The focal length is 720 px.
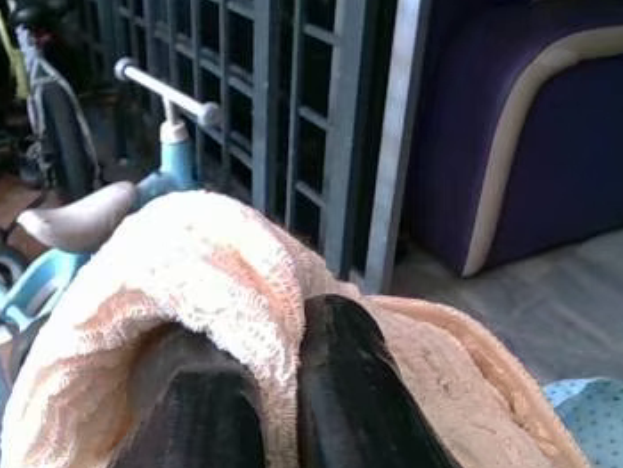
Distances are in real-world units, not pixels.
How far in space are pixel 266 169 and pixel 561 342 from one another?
0.585 meters

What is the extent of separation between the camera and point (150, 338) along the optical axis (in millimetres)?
89

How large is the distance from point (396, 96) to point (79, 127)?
601mm

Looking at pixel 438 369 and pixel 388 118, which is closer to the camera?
pixel 438 369

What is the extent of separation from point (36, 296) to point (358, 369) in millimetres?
1247

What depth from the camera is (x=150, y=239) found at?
9.7cm

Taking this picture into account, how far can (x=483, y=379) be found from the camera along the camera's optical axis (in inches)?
5.10

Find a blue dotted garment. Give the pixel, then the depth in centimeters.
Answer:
[614, 436], 30.1 centimeters

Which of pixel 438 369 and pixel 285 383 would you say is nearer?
pixel 285 383

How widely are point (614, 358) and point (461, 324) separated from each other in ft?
4.014

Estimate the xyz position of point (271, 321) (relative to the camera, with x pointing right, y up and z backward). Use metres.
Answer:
(-0.005, -0.010, -0.079)

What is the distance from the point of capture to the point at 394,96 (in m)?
1.150

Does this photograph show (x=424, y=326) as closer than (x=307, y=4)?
Yes

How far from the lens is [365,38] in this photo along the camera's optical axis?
1.007 m

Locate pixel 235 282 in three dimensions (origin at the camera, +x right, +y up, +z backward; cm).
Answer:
(-0.9, -0.6, -8.5)

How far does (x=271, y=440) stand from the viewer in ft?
0.236

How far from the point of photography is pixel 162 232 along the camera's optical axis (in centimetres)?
9.8

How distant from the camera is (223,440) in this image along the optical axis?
0.204 ft
